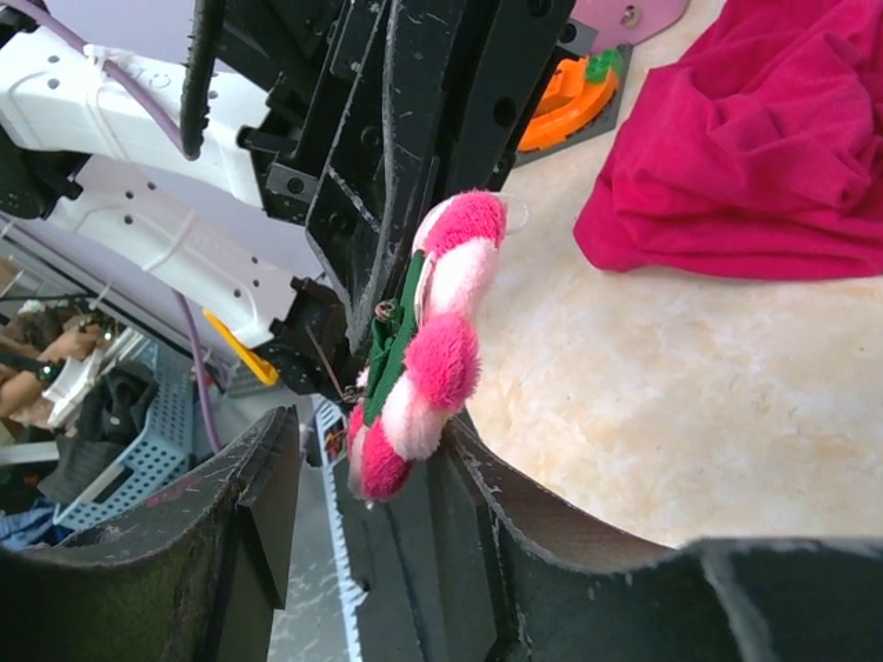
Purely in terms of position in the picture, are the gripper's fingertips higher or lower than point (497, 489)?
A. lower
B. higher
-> B
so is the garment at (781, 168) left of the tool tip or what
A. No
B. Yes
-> A
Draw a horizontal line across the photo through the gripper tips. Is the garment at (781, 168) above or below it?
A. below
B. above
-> B
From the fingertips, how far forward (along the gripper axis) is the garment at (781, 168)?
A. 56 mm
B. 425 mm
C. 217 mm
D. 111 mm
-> C
